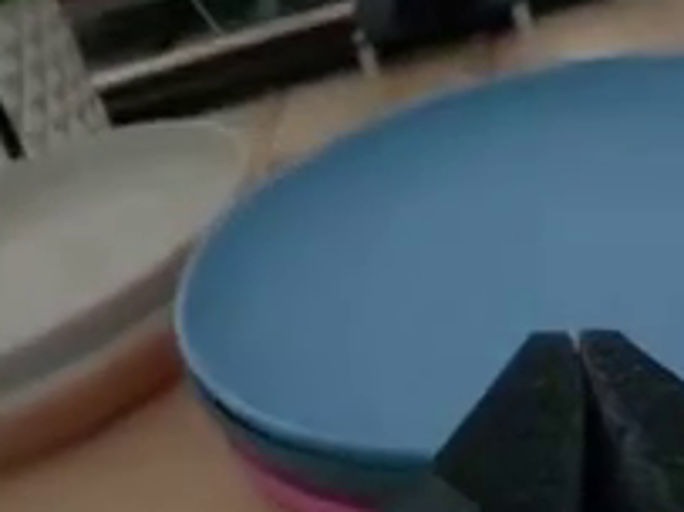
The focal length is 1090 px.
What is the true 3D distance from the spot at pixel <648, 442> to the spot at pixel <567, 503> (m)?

About 0.011 m.

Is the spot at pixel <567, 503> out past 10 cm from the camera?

No.

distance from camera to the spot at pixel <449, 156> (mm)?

About 349 mm.

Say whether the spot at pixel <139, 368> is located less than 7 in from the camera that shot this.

No.

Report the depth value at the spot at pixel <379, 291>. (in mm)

About 306 mm.

